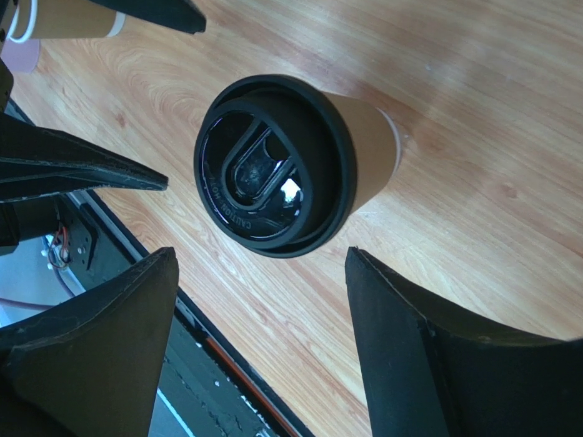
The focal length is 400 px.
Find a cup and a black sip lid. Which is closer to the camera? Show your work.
Cup: at (57, 14), depth ≈ 34.5 cm
Black sip lid: at (274, 147), depth ≈ 17.8 cm
Depths: 17.8 < 34.5
Closer to the camera: black sip lid
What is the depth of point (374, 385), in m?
0.11
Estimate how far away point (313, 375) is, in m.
0.34
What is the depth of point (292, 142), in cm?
16.3
